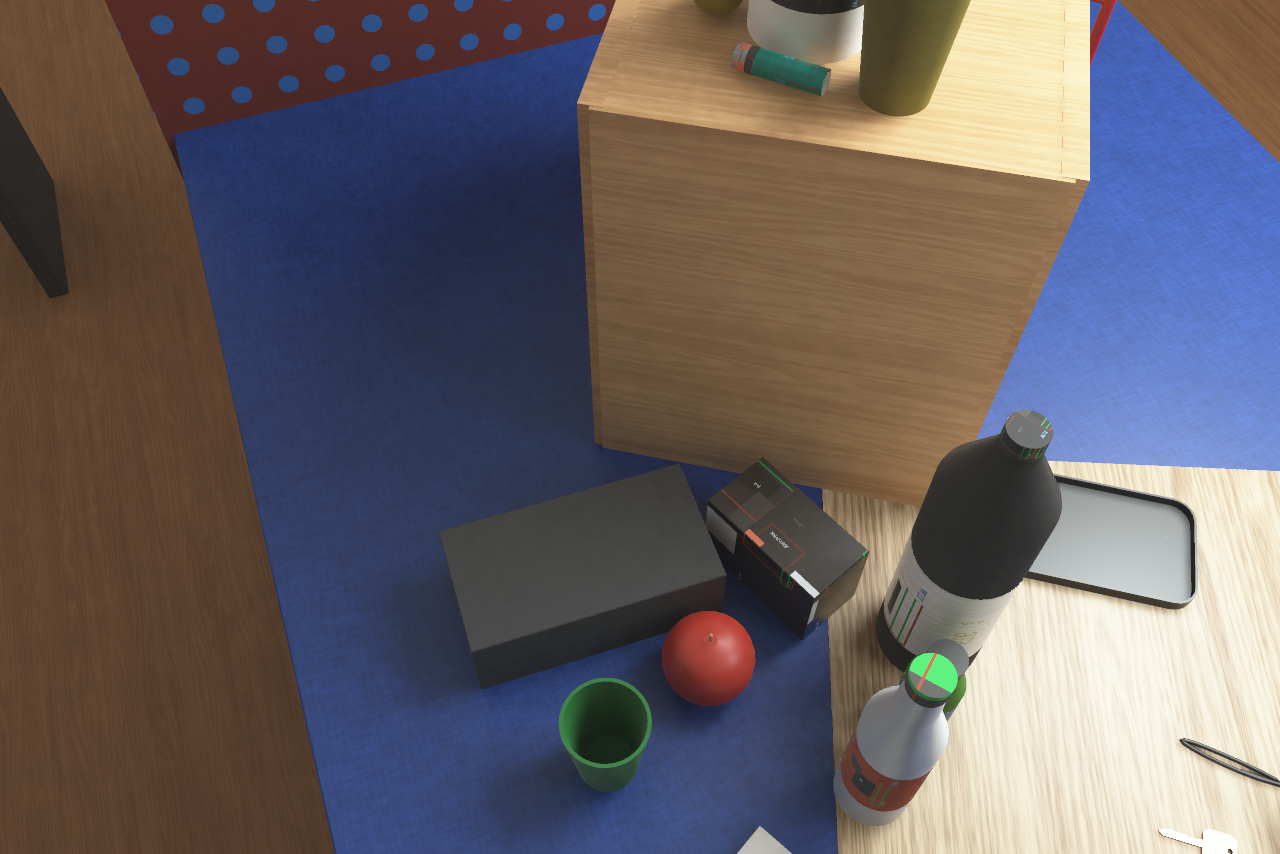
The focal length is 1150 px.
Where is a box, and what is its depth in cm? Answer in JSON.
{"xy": [784, 547], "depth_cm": 94.3}
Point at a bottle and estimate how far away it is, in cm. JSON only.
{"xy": [896, 743], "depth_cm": 77.1}
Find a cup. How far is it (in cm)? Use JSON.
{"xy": [605, 731], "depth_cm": 92.9}
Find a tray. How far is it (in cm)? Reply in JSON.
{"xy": [1121, 545], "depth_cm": 103.4}
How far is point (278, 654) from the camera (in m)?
1.801
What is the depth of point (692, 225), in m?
0.826
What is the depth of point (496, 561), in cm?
94.0
